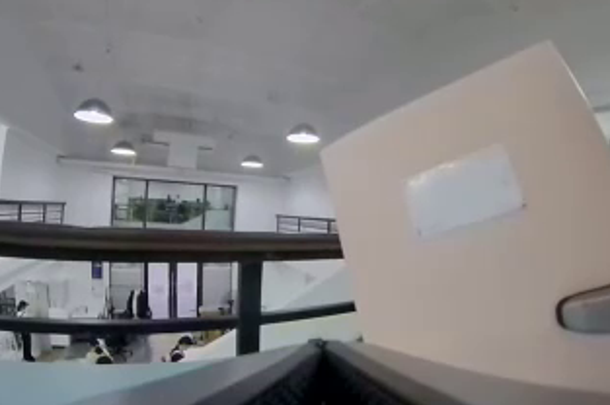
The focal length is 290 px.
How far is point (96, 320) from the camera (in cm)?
55.8
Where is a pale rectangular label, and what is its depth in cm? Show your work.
Position in the image: (462, 193)
Opposite edges: (450, 162), (473, 225)
Apparent size = sqrt((473 - 450)**2 + (225 - 162)**2) = 67 px
Physical size ~ 5.5 cm
Depth = focal length * physical size / apparent size = 290 * 5.5 / 67 = 23.8 cm
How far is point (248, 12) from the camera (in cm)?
308.7
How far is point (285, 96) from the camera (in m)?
4.84
